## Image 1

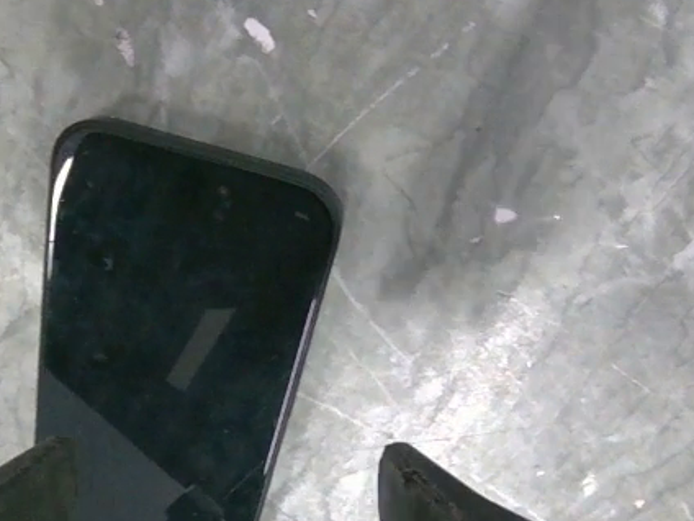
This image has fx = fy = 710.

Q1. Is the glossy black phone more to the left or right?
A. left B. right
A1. A

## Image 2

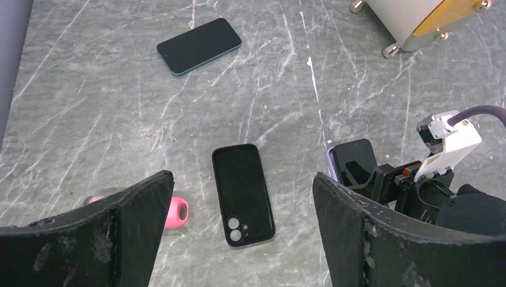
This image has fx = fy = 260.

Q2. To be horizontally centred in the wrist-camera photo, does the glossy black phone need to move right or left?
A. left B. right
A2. A

